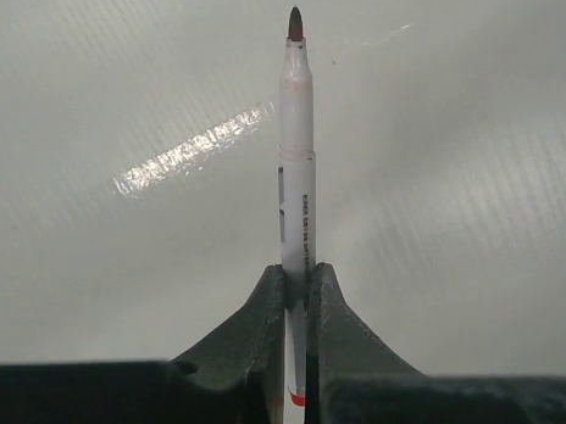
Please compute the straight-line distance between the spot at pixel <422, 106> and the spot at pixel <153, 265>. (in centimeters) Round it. I get 14 cm.
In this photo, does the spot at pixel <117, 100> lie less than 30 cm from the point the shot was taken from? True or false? True.
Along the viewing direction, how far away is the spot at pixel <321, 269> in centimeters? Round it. It's 14 cm away.
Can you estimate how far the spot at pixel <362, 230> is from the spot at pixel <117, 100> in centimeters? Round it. Approximately 12 cm.
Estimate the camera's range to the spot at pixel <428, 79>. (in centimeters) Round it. Roughly 18 cm.
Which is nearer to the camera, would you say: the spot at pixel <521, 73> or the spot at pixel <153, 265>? The spot at pixel <521, 73> is closer.
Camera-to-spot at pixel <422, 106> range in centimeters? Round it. Approximately 19 cm.
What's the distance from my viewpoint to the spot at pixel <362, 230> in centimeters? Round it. That's 21 cm.
